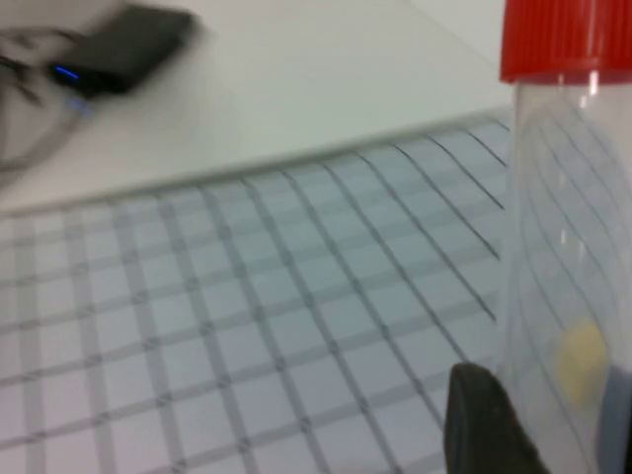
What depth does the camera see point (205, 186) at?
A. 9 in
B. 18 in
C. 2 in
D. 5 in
B
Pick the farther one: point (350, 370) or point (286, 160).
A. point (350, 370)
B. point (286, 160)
B
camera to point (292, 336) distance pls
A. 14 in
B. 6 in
A
